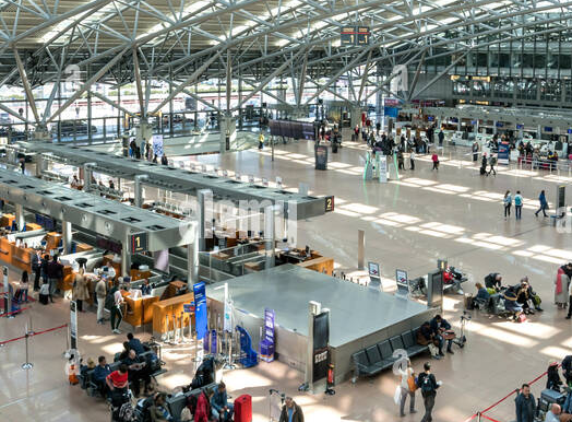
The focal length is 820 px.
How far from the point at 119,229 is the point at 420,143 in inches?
1448

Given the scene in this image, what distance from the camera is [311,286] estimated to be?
19378 mm

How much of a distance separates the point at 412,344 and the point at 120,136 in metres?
39.6

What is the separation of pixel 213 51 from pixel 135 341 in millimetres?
42006

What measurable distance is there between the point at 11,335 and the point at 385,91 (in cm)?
6199

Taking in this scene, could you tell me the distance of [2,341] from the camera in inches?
671

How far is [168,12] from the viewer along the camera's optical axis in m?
44.1

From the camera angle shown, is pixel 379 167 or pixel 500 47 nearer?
pixel 379 167

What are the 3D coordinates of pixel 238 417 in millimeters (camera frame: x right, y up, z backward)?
(-775, -3339, -12988)

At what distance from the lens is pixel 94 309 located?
19520mm

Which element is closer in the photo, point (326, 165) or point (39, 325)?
point (39, 325)

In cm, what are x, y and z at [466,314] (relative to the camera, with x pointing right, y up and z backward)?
(433, -251, -1982)

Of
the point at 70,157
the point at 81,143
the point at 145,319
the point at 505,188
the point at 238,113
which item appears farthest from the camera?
the point at 238,113

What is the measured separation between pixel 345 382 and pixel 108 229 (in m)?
7.55

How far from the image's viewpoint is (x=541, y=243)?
91.2 feet

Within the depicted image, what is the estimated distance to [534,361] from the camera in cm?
1680

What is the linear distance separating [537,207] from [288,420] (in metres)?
25.1

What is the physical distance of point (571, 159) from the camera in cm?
4813

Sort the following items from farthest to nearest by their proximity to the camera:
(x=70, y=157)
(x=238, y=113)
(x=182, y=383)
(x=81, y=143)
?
(x=238, y=113), (x=81, y=143), (x=70, y=157), (x=182, y=383)

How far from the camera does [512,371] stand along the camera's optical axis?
16194 mm

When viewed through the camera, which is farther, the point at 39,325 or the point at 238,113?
the point at 238,113

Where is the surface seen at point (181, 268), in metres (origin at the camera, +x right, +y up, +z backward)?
(-2.82, -1.56, -21.80)

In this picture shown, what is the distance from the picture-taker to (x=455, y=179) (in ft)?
139
